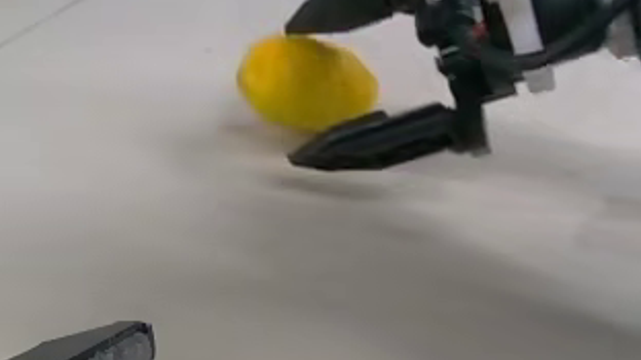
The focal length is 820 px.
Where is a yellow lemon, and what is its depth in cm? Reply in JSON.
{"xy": [300, 83], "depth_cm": 37.8}
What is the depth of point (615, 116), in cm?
50.0
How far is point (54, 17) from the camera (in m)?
0.528
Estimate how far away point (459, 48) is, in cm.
29.6
